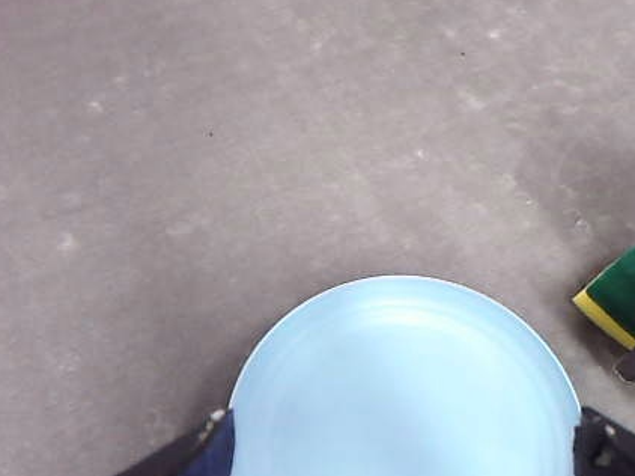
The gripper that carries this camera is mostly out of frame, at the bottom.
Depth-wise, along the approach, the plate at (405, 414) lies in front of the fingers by 25.2 cm.
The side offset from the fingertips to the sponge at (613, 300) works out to 13.1 cm to the right.
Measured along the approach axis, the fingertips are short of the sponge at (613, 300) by 30.3 cm.
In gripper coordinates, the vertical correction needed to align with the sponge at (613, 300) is 8.5 cm down.
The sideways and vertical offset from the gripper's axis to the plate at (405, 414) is 0.1 cm to the left and 13.9 cm down.
